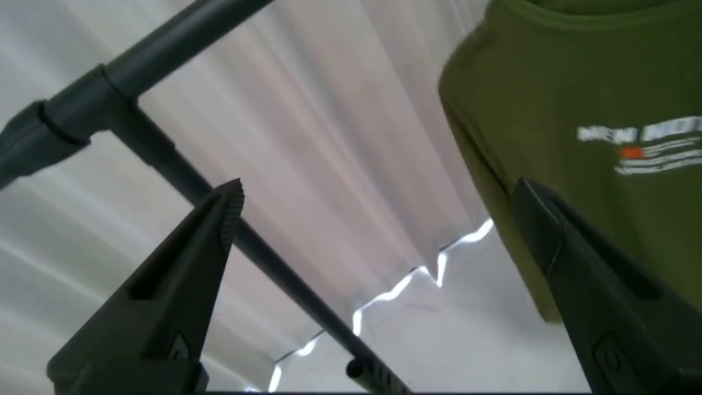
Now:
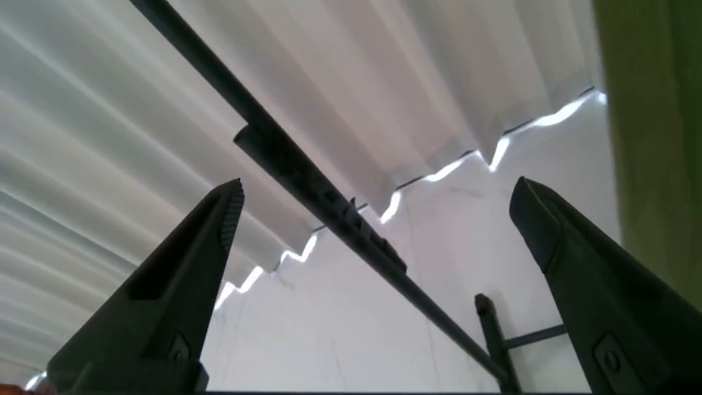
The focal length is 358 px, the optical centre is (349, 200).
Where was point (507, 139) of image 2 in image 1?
[444, 255]
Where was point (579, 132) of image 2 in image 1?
[498, 246]
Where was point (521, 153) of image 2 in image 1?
[459, 266]
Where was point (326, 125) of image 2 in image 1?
[293, 265]
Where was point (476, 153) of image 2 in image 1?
[422, 268]
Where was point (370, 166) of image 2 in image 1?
[332, 294]
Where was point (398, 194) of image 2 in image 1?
[359, 314]
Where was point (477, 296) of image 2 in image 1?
out of view
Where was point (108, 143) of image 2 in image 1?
[51, 318]
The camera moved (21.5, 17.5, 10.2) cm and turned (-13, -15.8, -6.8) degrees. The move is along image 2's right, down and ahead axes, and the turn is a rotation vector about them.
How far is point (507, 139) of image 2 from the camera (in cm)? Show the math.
In image 1: (444, 255)
Lens distortion: small
With the camera's turn undone = (444, 255) rotated by (13, 15.8, 6.8) degrees = (556, 193)
Disparity in y = 193 - 139 = 54 px
Pixels from centre = 193 - 200 = -7 px
Depth = (focal length · move down - pixels from centre · move ahead) / disparity = (358 · 17.5 - (-7) · 10.2) / 54 = (6265 - (-71.4)) / 54 = 6336.4 / 54 = 117.3 cm
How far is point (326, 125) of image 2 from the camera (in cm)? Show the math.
In image 1: (293, 265)
Lens distortion: small
With the camera's turn undone = (293, 265) rotated by (13, 15.8, 6.8) degrees = (390, 182)
Disparity in x = 390 - 326 = 64 px
Pixels from centre = 390 - 349 = 41 px
Depth = (focal length · move right - pixels from centre · move ahead) / disparity = (358 · 21.5 - 41 · 10.2) / 64 = (7697 - 418.2) / 64 = 7278.8 / 64 = 113.7 cm
